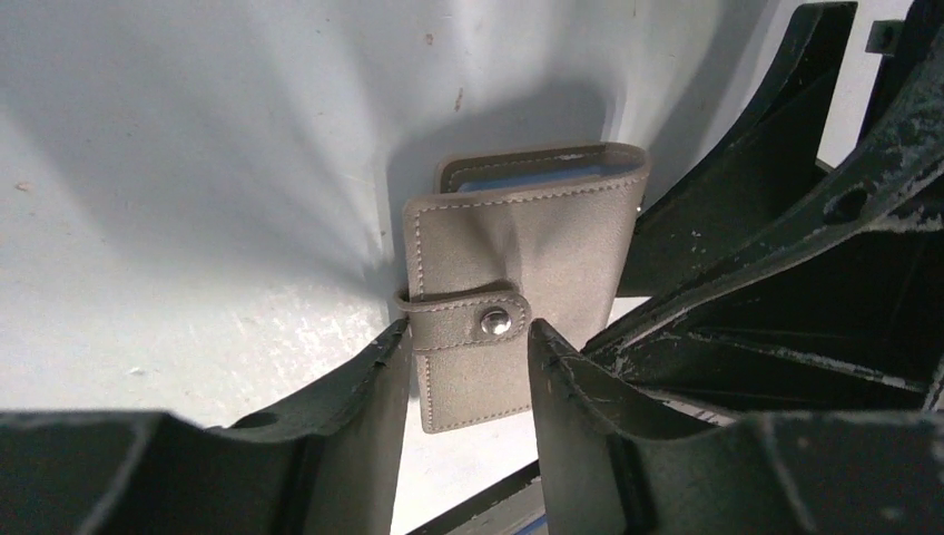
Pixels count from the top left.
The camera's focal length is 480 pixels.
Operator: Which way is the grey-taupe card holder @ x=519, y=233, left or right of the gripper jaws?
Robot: I'm going with right.
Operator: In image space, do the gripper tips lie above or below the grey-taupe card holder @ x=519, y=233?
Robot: In the picture, the gripper tips are below the grey-taupe card holder @ x=519, y=233.
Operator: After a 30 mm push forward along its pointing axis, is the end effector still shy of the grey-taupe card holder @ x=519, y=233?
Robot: no
